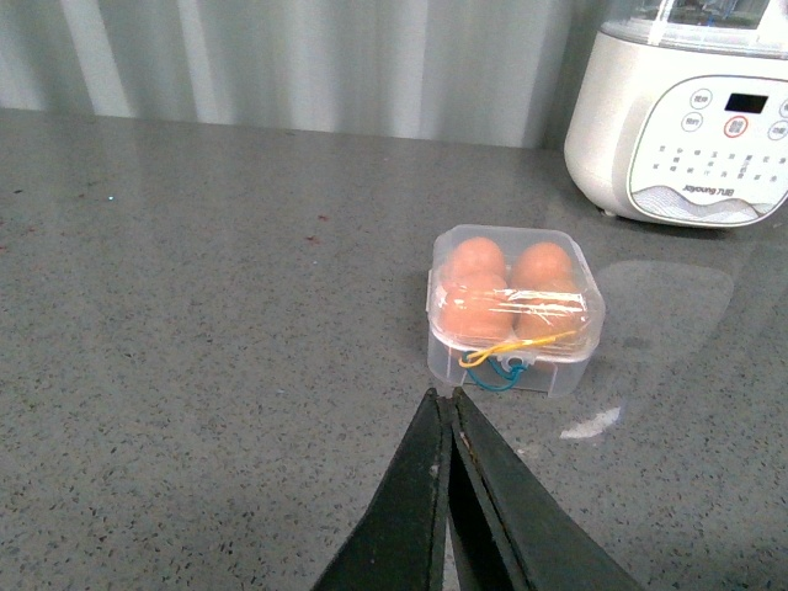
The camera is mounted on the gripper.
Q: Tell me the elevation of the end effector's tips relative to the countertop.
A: I'd estimate 5.2 inches.
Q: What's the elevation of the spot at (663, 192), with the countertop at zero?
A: Its height is 1.9 inches.
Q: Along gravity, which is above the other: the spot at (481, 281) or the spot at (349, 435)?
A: It's the spot at (481, 281).
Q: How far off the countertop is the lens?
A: It's 8.1 inches up.
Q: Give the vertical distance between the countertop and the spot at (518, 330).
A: It's 1.7 inches up.
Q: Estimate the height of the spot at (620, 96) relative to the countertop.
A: Its height is 4.7 inches.
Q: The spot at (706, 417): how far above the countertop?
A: It's 0.0 inches up.
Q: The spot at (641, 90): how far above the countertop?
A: Its height is 5.1 inches.
